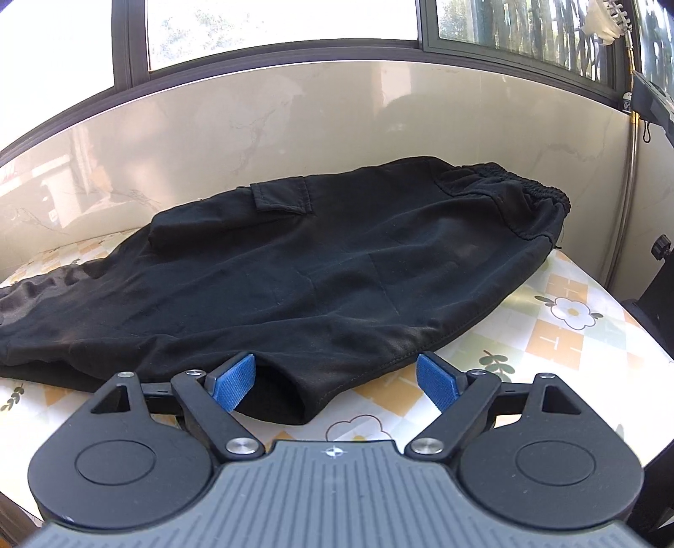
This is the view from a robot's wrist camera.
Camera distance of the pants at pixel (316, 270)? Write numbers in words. Thirty centimetres
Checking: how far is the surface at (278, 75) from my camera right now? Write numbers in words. Forty-five centimetres
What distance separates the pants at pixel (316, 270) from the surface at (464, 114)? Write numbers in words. Forty-five centimetres
